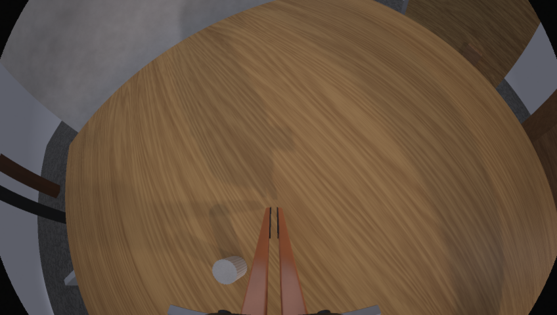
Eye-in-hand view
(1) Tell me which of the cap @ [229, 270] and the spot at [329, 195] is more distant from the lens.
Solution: spot at [329, 195]
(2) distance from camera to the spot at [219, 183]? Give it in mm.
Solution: 168
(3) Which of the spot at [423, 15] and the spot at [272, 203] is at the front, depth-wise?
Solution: spot at [272, 203]
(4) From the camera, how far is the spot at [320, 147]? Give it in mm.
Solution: 171
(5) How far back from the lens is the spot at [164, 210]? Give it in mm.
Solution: 162
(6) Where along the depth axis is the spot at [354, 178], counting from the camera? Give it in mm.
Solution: 155
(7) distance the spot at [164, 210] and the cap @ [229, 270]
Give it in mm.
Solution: 102
